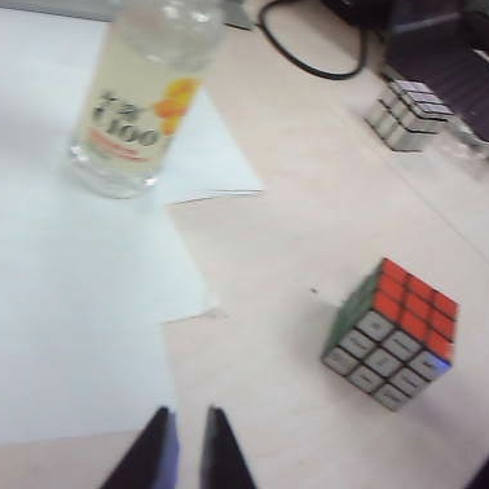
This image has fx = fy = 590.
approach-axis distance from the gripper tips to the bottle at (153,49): 26 centimetres
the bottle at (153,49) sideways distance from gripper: Left by 5 centimetres
